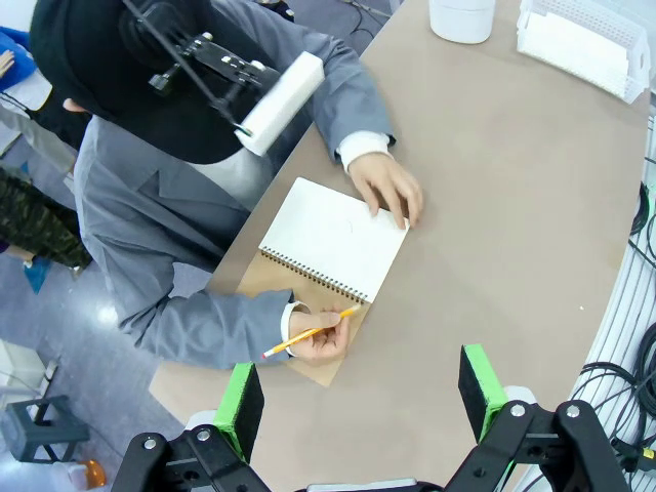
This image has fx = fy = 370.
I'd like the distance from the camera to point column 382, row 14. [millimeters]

About 1843 mm

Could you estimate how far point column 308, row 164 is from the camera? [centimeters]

About 63.6 cm

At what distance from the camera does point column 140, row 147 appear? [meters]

About 0.469 m

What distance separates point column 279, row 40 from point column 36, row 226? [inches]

About 61.5 in

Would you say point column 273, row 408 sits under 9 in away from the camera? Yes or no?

No

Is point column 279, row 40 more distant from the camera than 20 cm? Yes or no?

Yes

